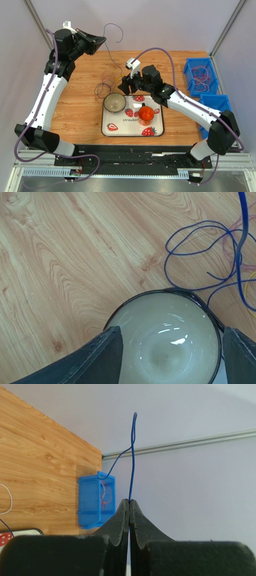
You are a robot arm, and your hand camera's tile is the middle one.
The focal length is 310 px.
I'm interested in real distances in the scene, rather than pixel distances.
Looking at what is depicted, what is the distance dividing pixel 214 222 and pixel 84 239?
0.652 feet

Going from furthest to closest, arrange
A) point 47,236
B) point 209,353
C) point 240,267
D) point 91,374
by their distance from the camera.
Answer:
point 47,236 > point 240,267 > point 209,353 > point 91,374

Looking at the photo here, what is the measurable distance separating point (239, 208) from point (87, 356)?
0.40 meters

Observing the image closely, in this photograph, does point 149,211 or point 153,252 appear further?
point 149,211

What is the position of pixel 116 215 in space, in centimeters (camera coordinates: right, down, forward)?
(-1.5, -11.2, 48.6)

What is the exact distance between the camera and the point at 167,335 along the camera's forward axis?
371 millimetres

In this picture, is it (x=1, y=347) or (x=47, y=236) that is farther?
(x=47, y=236)

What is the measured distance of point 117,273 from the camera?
44.4 cm

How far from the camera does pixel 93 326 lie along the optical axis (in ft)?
1.38

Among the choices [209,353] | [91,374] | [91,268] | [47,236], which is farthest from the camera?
[47,236]

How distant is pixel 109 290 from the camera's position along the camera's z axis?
43.7 centimetres

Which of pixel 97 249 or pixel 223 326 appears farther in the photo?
pixel 97 249

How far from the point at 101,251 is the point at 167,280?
4.43 inches

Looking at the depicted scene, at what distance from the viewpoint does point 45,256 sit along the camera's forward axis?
0.49 m

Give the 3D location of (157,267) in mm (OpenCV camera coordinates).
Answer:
(43, -30, 431)

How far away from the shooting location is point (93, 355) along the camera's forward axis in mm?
106

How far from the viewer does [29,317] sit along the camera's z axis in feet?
1.49

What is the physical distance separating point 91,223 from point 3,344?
0.714ft

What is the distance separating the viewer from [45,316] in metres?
0.45

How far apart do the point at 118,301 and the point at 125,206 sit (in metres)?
0.16

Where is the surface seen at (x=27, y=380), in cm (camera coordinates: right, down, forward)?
(-2.8, 2.6, 8.8)

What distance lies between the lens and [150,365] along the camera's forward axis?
0.36 metres

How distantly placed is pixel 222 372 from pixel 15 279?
0.33 m
